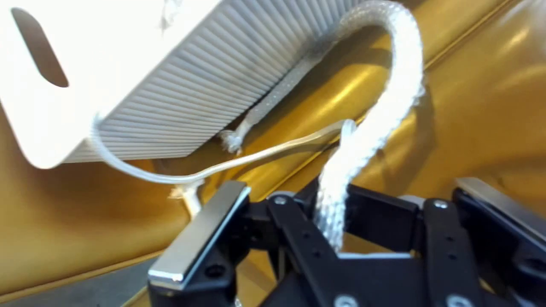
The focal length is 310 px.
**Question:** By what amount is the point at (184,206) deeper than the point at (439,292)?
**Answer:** 250 mm.

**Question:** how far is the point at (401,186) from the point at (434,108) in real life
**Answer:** 76 mm.

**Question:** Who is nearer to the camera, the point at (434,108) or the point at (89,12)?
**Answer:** The point at (434,108).

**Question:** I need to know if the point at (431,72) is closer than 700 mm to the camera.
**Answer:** Yep.

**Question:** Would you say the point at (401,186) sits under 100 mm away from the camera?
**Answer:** Nope.

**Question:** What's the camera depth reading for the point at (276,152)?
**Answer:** 328 mm.

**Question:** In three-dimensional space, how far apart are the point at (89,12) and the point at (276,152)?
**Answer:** 278 mm.

